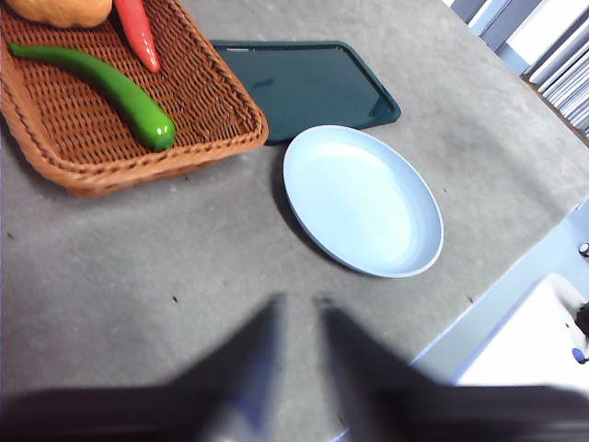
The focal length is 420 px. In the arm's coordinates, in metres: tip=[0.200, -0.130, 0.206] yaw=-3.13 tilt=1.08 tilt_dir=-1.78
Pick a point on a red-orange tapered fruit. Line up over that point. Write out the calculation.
Red-orange tapered fruit: at (138, 32)
Where the gripper would land: (187, 438)
Gap right in the image: about -0.117 m
Gap up in the image: about 0.343 m
Image right, in the arm's axes = (cos(yaw), sin(yaw)) = (cos(-3.13), sin(-3.13)) = (-1.000, -0.012)
Image up, in the arm's axes = (-sin(yaw), cos(yaw)) = (0.012, -1.000)
Move = gap right * image right + gap up * image up = -0.117 * (-1.000, -0.012) + 0.343 * (0.012, -1.000) = (0.121, -0.342) m
Target = tip + move = (0.200, -0.130) + (0.121, -0.342) = (0.321, -0.472) m
Length of the move = sqrt(0.121^2 + (-0.342)^2) = 0.363 m
Lined up to begin with (within 0.02 m)? 0.363 >= 0.02, so no
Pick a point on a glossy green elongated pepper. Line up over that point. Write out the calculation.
Glossy green elongated pepper: at (101, 83)
Where the gripper would land: (187, 438)
Gap right in the image: about -0.128 m
Gap up in the image: about 0.262 m
Image right, in the arm's axes = (cos(yaw), sin(yaw)) = (cos(-3.13), sin(-3.13)) = (-1.000, -0.012)
Image up, in the arm's axes = (-sin(yaw), cos(yaw)) = (0.012, -1.000)
Move = gap right * image right + gap up * image up = -0.128 * (-1.000, -0.012) + 0.262 * (0.012, -1.000) = (0.131, -0.260) m
Target = tip + move = (0.200, -0.130) + (0.131, -0.260) = (0.331, -0.390) m
Length of the move = sqrt(0.131^2 + (-0.260)^2) = 0.291 m
Lined up to begin with (within 0.02 m)? 0.291 >= 0.02, so no
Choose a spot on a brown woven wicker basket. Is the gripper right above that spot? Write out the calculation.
Brown woven wicker basket: at (216, 101)
Where the gripper would land: (187, 438)
Gap right in the image: about -0.030 m (as if seen from straight overhead; perspective puts the point's pixel right of the landing spot)
Gap up in the image: about 0.280 m
Image right, in the arm's axes = (cos(yaw), sin(yaw)) = (cos(-3.13), sin(-3.13)) = (-1.000, -0.012)
Image up, in the arm's axes = (-sin(yaw), cos(yaw)) = (0.012, -1.000)
Move = gap right * image right + gap up * image up = -0.030 * (-1.000, -0.012) + 0.280 * (0.012, -1.000) = (0.033, -0.280) m
Target = tip + move = (0.200, -0.130) + (0.033, -0.280) = (0.233, -0.410) m
Length of the move = sqrt(0.033^2 + (-0.280)^2) = 0.282 m
Lined up (within 0.02 m)? 0.282 >= 0.02, so no
